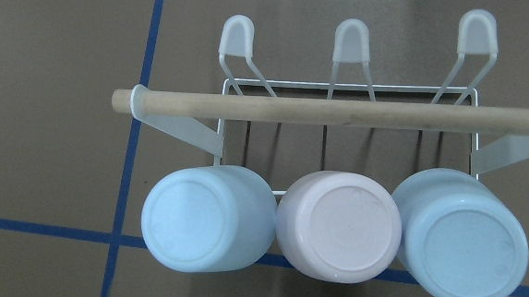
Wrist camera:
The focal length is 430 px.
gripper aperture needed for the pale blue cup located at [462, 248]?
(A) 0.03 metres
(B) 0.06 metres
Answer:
B
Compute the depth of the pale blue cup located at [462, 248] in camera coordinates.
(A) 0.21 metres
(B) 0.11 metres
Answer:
A
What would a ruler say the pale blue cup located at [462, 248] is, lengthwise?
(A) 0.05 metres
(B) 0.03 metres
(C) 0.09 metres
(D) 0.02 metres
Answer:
C
